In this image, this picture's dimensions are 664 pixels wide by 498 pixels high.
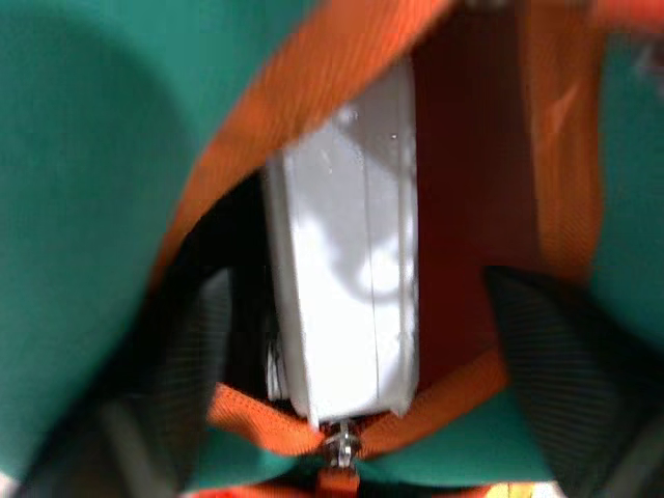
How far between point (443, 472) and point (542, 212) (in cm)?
6.7

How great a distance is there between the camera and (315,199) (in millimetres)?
78

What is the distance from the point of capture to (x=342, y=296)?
0.278ft

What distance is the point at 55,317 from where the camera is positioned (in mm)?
59

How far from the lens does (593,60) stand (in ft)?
0.214

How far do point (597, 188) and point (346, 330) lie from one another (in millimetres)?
54

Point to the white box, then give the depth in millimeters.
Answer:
(347, 258), 83 millimeters

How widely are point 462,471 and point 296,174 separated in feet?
0.261

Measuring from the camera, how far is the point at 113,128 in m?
0.055

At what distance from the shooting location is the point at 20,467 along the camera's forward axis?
6.2 centimetres

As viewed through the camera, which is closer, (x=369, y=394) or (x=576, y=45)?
(x=576, y=45)

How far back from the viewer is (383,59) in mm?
63

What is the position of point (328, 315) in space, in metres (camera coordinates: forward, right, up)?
(0.086, -0.001, -0.014)

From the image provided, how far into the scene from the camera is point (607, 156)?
0.223 ft

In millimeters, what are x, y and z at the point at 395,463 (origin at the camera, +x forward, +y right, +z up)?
(104, 16, -55)

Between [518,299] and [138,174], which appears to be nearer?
[138,174]

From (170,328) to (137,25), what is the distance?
0.146 ft
